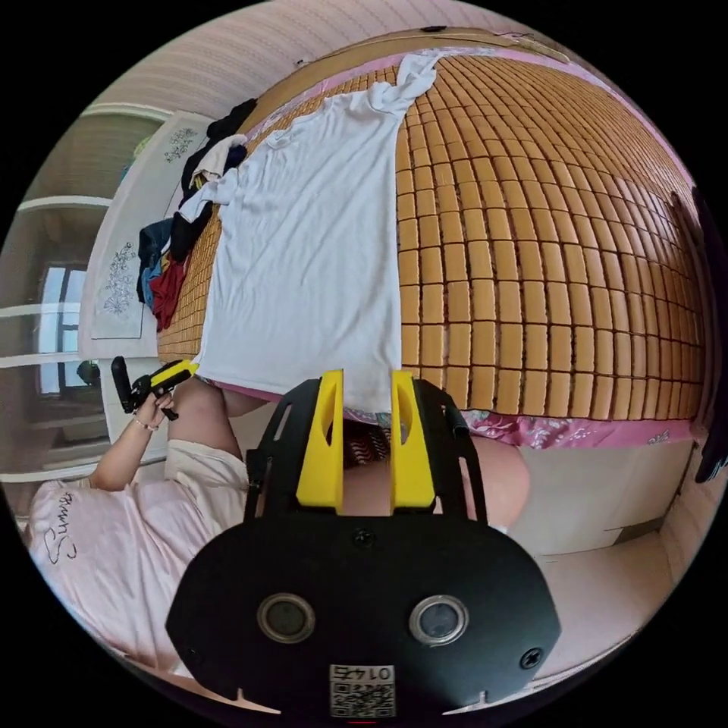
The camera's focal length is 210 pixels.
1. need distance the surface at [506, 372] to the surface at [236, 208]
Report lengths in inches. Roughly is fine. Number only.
26
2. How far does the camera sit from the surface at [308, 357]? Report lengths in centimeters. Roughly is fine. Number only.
28
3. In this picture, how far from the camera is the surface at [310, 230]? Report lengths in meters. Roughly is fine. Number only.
0.28
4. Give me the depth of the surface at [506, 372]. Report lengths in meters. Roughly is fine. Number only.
0.19
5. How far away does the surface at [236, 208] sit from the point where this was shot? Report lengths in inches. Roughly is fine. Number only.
15
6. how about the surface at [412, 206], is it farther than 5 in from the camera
Yes
